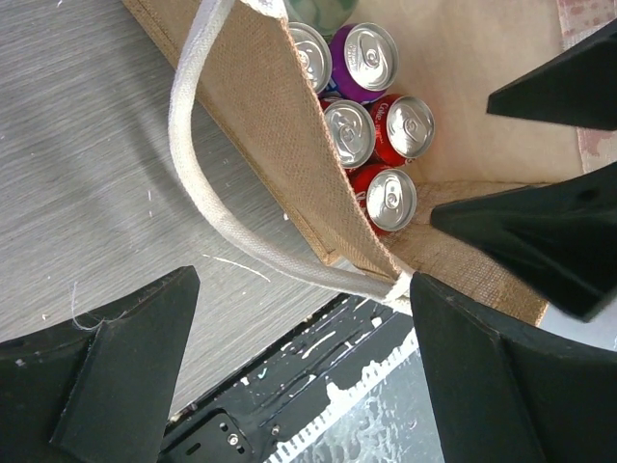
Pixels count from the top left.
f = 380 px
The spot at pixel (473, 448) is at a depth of 9.4 cm.
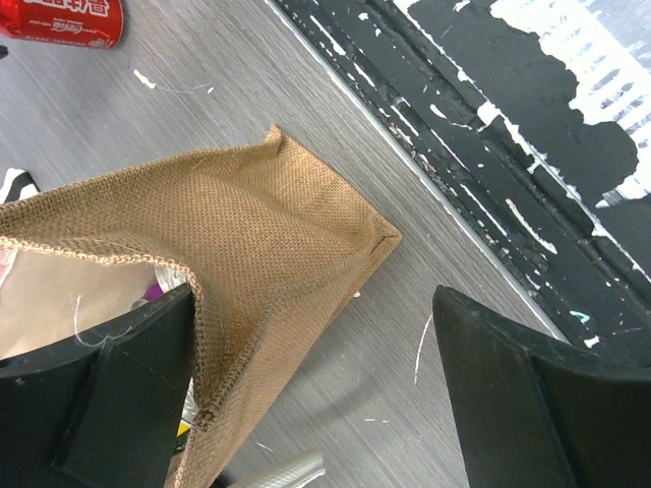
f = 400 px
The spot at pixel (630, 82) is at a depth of 22.8 cm.
